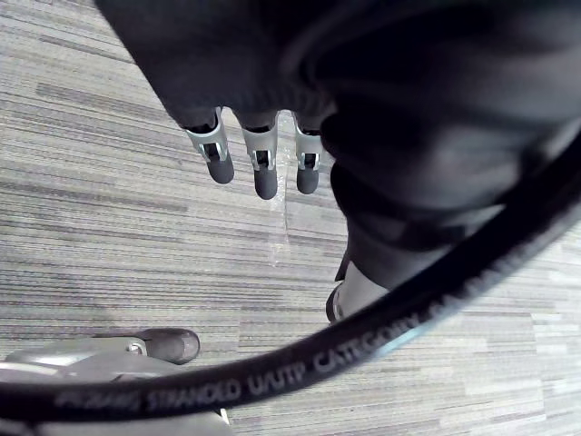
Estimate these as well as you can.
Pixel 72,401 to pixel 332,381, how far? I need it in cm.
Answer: 61.7 cm
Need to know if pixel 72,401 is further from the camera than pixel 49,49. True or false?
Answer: False
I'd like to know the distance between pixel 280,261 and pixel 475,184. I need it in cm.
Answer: 54.7 cm
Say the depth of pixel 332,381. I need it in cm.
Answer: 59.3 cm
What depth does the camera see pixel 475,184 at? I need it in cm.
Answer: 6.0 cm
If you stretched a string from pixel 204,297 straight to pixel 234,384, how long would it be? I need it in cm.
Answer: 51.3 cm
